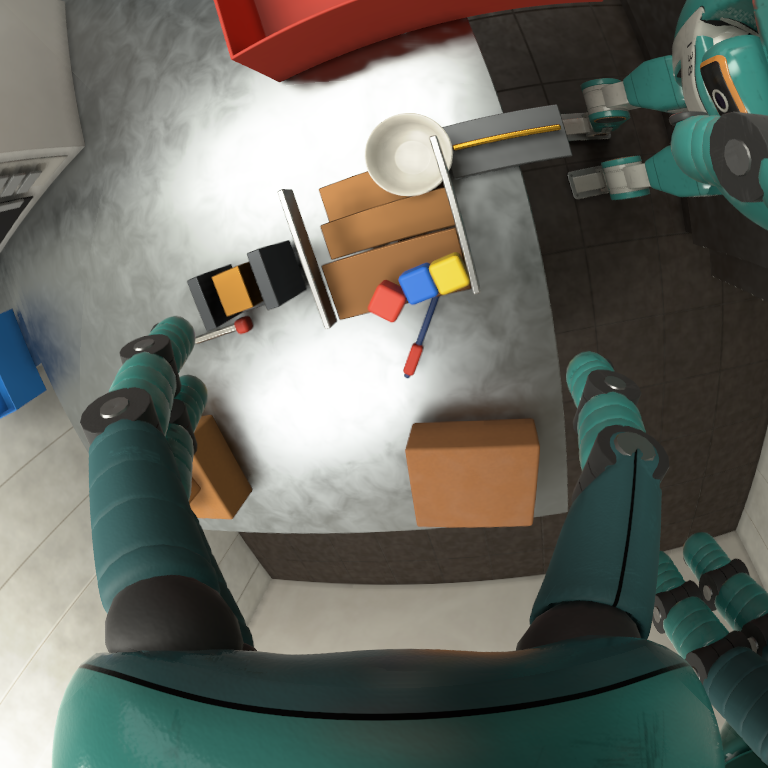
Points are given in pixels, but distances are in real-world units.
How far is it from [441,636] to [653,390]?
1.63 meters

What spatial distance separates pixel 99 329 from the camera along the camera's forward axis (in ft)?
2.31

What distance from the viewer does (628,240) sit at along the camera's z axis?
112.1cm

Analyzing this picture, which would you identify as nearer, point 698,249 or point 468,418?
point 468,418

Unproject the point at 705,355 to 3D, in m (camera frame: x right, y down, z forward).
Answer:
(1.328, -0.118, 1.212)

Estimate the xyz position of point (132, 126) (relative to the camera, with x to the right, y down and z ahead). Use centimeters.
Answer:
(-45.3, -46.4, 48.5)

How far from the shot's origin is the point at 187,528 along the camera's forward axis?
50mm

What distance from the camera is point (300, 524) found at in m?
0.82

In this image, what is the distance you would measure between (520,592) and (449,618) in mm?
427

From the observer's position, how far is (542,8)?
79.9cm

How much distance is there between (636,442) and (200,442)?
28.91 inches

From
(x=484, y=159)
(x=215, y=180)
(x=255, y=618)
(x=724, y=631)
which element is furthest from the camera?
(x=255, y=618)

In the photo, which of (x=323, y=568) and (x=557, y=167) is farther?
(x=323, y=568)

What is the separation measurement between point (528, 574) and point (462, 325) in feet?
6.51

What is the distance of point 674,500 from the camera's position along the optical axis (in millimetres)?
1539

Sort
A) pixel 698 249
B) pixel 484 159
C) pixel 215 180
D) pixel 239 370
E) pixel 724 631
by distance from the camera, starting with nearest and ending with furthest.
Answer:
pixel 724 631
pixel 484 159
pixel 215 180
pixel 239 370
pixel 698 249

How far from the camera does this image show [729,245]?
756mm

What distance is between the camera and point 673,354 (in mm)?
1251

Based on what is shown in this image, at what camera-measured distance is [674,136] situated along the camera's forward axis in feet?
0.20

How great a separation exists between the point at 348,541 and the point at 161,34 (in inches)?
90.34

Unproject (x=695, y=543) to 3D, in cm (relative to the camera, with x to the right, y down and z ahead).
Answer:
(12.5, 6.4, 11.0)

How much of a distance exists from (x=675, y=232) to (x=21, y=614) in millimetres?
2942

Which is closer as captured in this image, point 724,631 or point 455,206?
point 724,631
